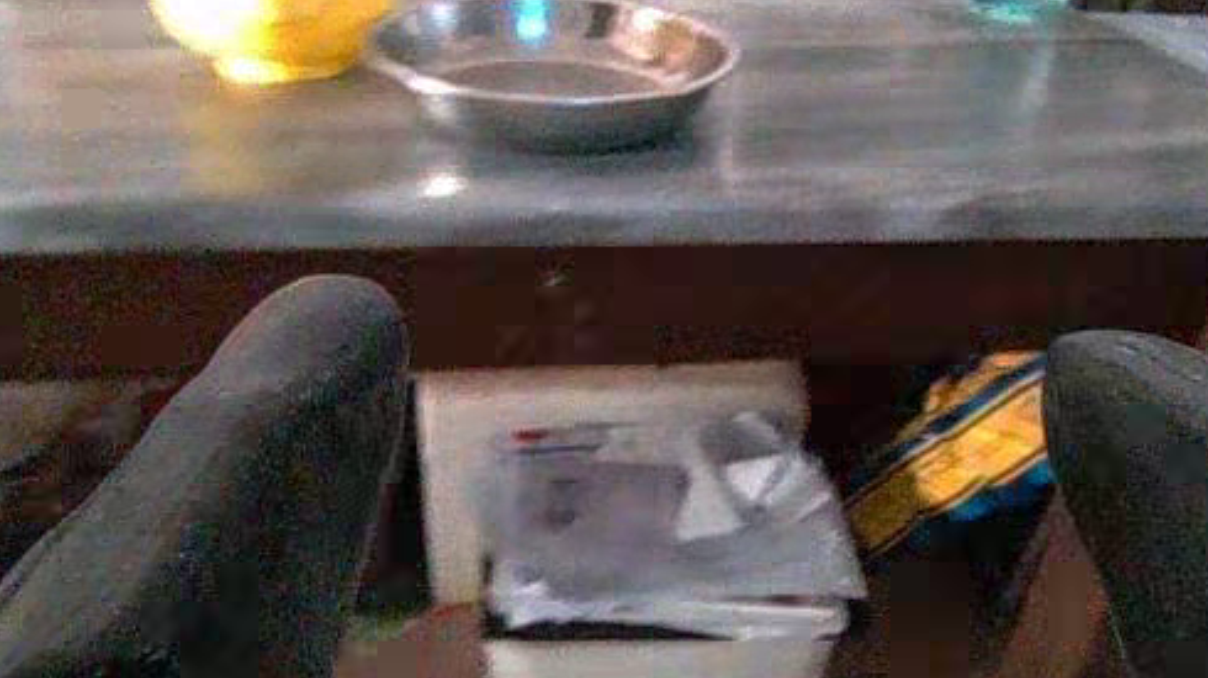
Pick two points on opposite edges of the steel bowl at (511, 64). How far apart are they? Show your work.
Real span ≈ 14.1 cm
Edge pixels: (375, 45), (709, 93)
Span in pixels = √((709 - 375)² + (93 - 45)²) = 337 px
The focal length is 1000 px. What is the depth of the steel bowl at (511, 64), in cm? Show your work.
Distance = focal length · real span / span in pixels = 1000 · 14.1 / 337 = 41.8 cm
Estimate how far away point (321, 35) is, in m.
0.417
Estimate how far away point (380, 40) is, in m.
0.408
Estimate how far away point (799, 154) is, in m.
0.406
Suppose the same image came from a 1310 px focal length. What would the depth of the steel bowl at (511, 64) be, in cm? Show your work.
Distance = focal length · real span / span in pixels = 1310 · 14.1 / 337 = 54.8 cm
